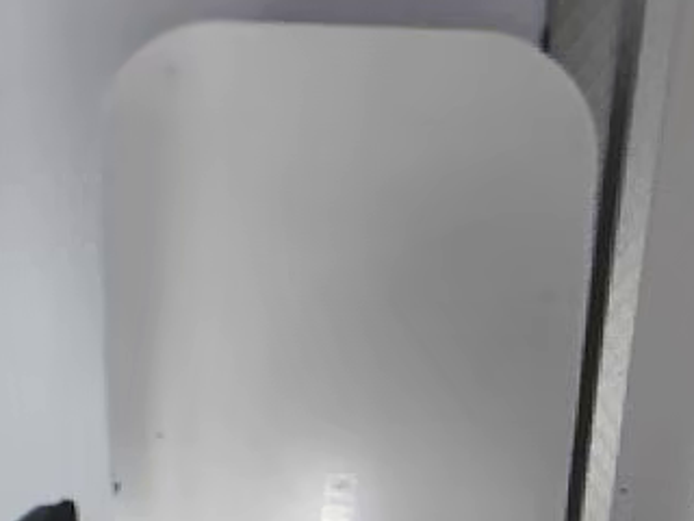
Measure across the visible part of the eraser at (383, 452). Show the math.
Physical size ~ 6.3 cm
Edges: (112, 446), (570, 457)
Size in the image = sqrt((570 - 112)**2 + (457 - 446)**2) = 458 px
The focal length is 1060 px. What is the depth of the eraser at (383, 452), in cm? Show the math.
Depth = focal length * physical size / size in the image = 1060 * 6.3 / 458 = 14.6 cm
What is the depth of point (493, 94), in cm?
13.3
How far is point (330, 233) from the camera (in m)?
0.137
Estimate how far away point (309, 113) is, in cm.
13.3
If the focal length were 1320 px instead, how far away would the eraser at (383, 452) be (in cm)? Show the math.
Depth = focal length * physical size / size in the image = 1320 * 6.3 / 458 = 18.2 cm
